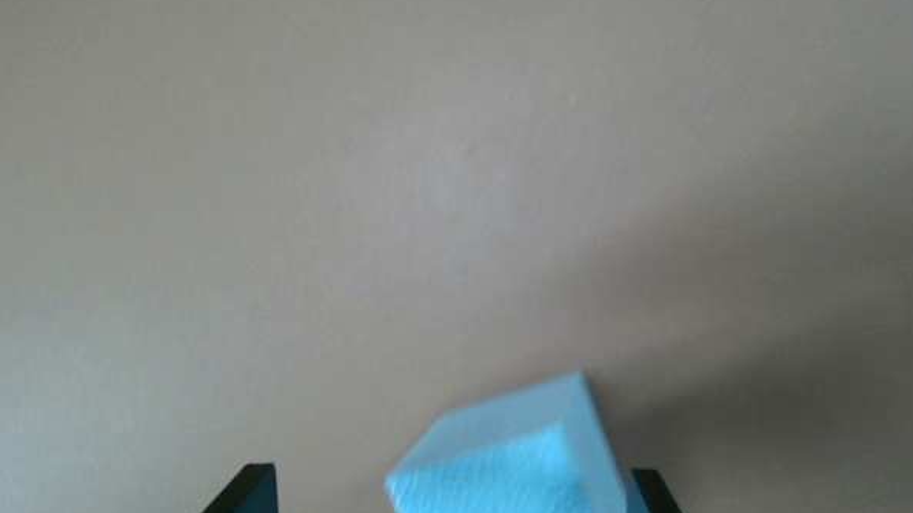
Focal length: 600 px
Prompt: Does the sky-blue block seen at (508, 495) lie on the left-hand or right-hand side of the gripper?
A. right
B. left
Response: A.

